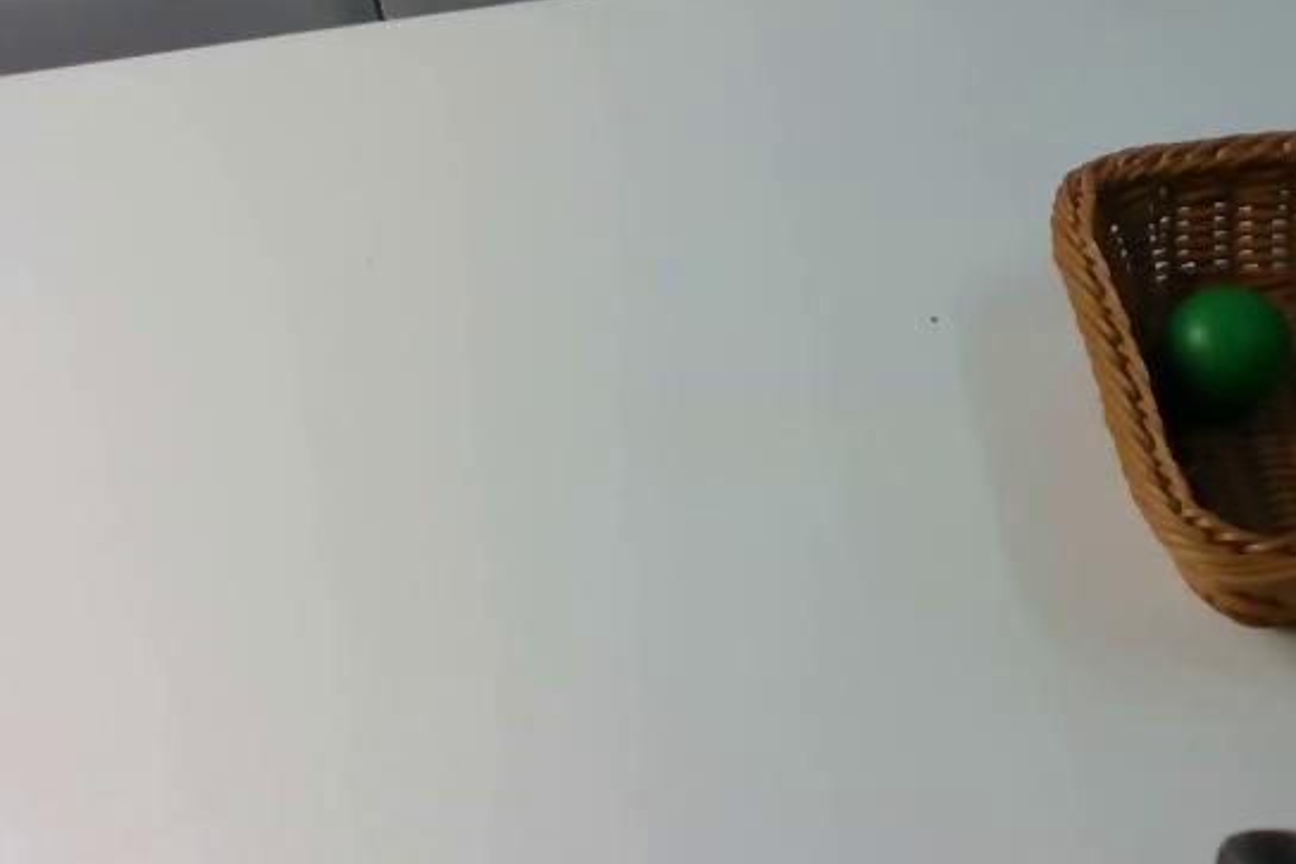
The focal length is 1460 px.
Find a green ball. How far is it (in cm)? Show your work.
Pixel: (1225, 332)
Edge pixels: (1228, 284), (1228, 417)
Span in the image = 417 - 284 = 133 px
Physical span ≈ 4.6 cm
Distance from the camera = focal length * physical span / span in the image = 1460 * 4.6 / 133 = 50.5 cm
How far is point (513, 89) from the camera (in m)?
0.692
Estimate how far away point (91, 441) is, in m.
0.551
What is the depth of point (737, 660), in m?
0.466
